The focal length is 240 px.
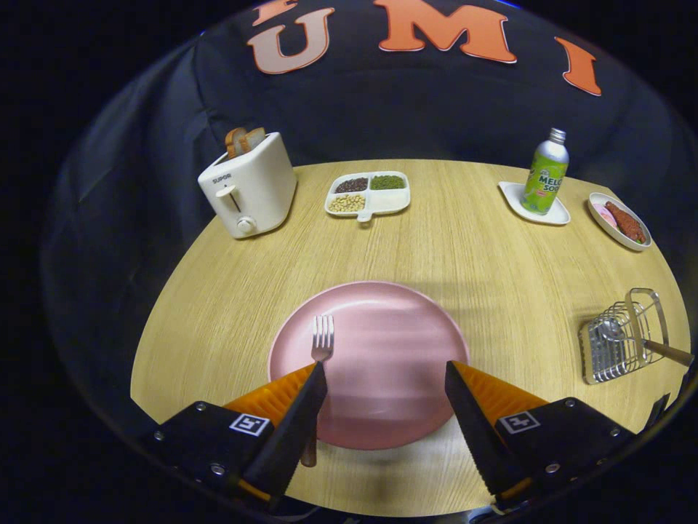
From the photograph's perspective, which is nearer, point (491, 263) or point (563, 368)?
point (563, 368)

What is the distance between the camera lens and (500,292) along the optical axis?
25.0 cm

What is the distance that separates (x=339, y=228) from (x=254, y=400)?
340 mm

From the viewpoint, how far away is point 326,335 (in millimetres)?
254

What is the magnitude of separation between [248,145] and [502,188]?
1.631 ft

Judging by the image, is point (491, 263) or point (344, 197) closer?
point (491, 263)

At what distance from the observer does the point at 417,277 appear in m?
0.295

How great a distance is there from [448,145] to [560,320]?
588mm

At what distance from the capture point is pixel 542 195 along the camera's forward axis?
295 mm

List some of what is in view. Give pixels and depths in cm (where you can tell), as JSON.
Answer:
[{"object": "white toaster", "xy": [250, 185], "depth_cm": 34.6}, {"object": "metal fork", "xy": [321, 340], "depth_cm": 25.1}, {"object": "pink plate", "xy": [381, 342], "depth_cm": 23.7}, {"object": "wire cutlery holder", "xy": [624, 335]}, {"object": "green bottle", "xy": [545, 175], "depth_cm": 26.3}]

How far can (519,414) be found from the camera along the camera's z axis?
54 millimetres

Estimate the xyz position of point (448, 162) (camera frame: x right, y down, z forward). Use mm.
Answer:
(246, -299, 526)

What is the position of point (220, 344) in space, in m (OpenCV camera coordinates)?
(-0.180, 0.123, 0.273)

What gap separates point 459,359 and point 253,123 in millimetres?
932

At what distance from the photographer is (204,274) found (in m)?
0.384

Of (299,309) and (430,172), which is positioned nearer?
(299,309)

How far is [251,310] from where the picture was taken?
308 mm

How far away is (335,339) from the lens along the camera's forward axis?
24.9cm
